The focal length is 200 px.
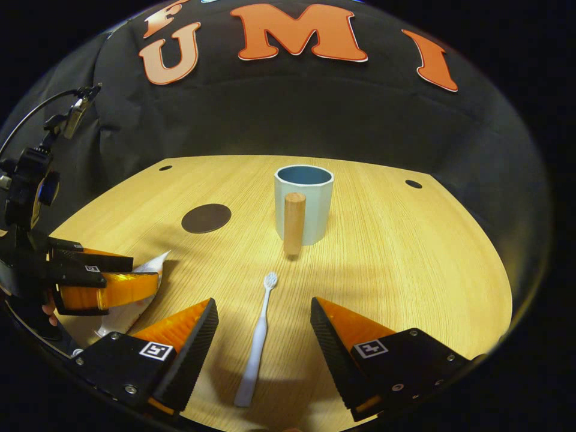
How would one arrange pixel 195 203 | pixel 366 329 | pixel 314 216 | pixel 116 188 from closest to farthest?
pixel 366 329, pixel 314 216, pixel 195 203, pixel 116 188

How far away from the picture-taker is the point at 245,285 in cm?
20.2

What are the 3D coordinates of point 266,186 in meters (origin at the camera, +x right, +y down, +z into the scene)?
(-0.046, -0.073, 0.421)

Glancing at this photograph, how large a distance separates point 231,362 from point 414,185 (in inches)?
23.46

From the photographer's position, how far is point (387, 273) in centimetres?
21.7

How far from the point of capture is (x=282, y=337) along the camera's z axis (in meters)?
0.15

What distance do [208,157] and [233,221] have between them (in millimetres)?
457

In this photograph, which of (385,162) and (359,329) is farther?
(385,162)

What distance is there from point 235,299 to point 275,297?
0.04 meters

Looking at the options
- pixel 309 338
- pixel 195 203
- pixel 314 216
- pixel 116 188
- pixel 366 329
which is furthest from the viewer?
pixel 116 188

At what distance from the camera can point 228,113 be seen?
518 mm

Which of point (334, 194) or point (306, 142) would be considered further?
point (306, 142)

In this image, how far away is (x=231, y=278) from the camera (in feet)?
0.69

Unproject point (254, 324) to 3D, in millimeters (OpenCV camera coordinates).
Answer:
(-29, 122, 162)

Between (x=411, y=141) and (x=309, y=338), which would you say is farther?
(x=411, y=141)

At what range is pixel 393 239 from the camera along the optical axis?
276 mm

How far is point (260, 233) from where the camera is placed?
285mm

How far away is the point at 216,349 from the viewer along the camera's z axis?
5.17 inches

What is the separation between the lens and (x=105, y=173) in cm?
45.4

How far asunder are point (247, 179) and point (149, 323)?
0.40 m

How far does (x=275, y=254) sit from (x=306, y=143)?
1.517 ft

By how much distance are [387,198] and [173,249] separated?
42.8cm

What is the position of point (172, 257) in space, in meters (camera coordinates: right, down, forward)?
(-0.161, 0.067, 0.230)
